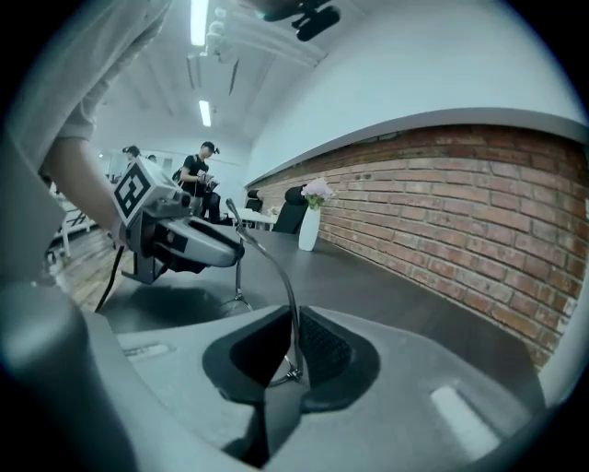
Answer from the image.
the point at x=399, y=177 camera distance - 55 centimetres
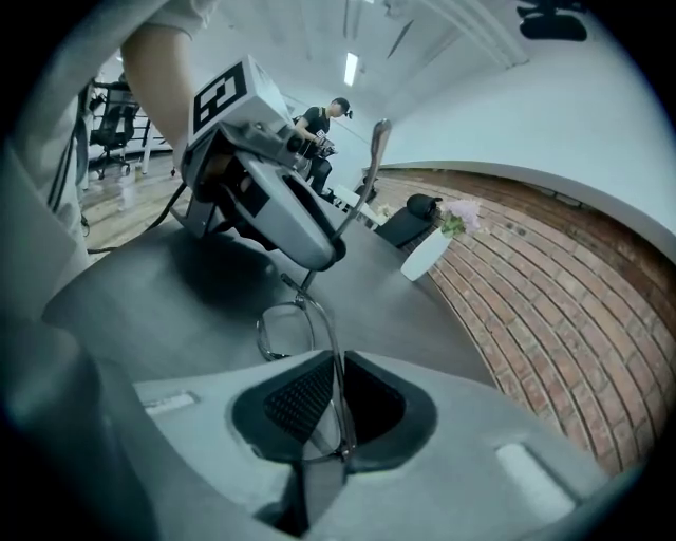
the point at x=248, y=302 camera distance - 14 centimetres
